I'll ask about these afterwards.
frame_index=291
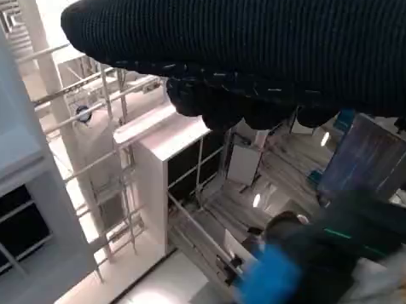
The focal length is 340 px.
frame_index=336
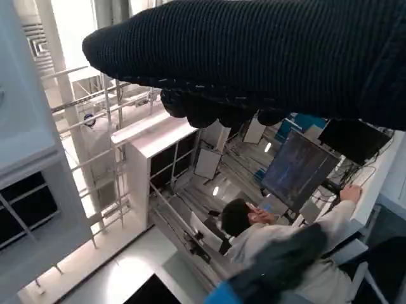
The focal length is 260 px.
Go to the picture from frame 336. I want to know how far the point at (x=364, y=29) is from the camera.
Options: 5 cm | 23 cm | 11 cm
5 cm
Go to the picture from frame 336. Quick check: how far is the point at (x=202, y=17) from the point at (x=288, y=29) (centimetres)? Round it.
2 cm
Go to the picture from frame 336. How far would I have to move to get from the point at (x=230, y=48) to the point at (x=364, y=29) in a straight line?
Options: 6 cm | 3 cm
3 cm
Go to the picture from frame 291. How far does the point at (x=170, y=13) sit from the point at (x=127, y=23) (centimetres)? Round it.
1 cm
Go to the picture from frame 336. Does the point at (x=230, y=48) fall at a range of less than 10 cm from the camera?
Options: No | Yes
Yes
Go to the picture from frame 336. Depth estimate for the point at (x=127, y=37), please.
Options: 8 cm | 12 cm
8 cm
